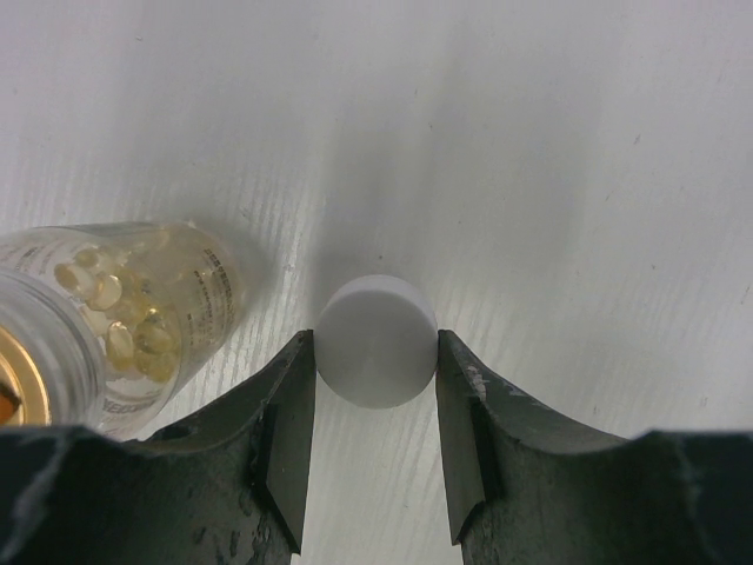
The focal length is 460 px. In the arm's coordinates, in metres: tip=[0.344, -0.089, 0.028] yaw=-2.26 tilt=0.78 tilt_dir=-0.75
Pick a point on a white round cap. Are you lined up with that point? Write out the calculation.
White round cap: at (374, 334)
Going straight down, the gripper lands at: (376, 340)
Error right in the image ≈ -0.002 m
Error up in the image ≈ 0.005 m
Image right, in the arm's axes = (cos(yaw), sin(yaw)) = (cos(-2.26), sin(-2.26)) = (-0.636, -0.772)
Image up, in the arm's axes = (-sin(yaw), cos(yaw)) = (0.772, -0.636)
Move = error right × image right + error up × image up = -0.002 × (-0.636, -0.772) + 0.005 × (0.772, -0.636) = (0.005, -0.002) m
New position = tip + move = (0.344, -0.089) + (0.005, -0.002) = (0.349, -0.091) m
Distance to move = √(0.005² + (-0.002)²) = 0.005 m
Lined up (within 0.02 m)? 0.005 < 0.02, so yes
